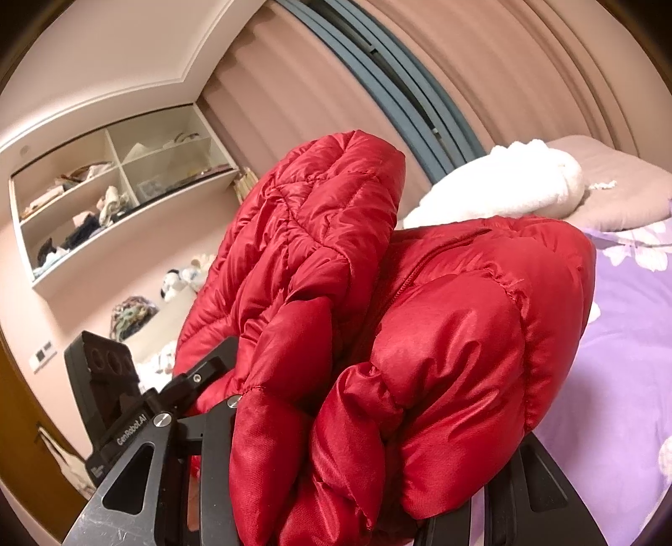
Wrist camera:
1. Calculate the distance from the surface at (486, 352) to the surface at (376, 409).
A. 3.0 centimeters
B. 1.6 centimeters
A. 3.0 centimeters
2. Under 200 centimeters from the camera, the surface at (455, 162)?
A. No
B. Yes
B. Yes
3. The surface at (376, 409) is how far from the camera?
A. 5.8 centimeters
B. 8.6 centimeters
A. 5.8 centimeters
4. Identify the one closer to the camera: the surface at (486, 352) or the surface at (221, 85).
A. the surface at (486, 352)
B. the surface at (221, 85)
A. the surface at (486, 352)
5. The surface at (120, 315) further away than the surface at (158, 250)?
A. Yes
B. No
B. No
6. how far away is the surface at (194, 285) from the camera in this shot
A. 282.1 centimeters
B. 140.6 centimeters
B. 140.6 centimeters
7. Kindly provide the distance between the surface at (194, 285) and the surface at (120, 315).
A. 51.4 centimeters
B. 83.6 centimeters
A. 51.4 centimeters
